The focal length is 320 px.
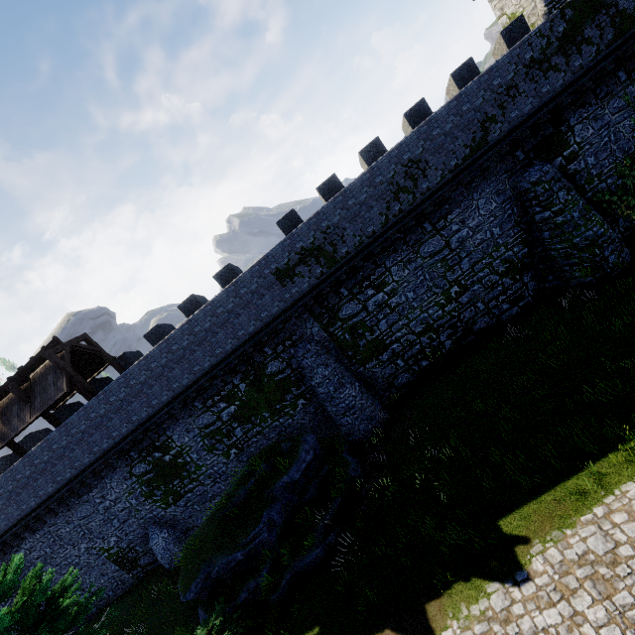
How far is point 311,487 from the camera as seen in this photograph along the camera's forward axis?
1398cm

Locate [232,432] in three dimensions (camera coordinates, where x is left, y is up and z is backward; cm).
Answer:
(476, -643, -1783)

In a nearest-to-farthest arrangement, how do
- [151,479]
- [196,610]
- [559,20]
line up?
[559,20] < [196,610] < [151,479]

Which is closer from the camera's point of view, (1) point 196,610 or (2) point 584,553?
(2) point 584,553

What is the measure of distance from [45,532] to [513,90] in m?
34.0

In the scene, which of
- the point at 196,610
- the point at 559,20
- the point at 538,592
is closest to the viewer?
the point at 538,592

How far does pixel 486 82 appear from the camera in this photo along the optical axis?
1308cm

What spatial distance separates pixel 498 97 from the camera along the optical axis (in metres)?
13.2

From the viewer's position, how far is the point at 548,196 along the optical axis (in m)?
14.0

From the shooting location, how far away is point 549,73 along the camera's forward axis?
42.9ft

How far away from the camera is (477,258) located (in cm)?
1560

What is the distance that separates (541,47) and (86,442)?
92.1 feet

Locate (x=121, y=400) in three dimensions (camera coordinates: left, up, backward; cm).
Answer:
(1017, -430, -1648)

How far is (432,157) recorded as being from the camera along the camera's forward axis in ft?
45.2

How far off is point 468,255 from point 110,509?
2481 centimetres

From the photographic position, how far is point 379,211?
14.3 metres

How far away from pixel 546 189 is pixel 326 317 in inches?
445

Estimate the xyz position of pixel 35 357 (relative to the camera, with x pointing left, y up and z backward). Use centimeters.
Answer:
(1598, -227, -1797)

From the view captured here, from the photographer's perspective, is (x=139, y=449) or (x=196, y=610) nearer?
(x=196, y=610)

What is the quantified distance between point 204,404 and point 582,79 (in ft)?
75.3

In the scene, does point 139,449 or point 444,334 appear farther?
point 139,449

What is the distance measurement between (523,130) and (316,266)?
10.7m

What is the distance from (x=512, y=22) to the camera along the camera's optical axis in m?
16.1
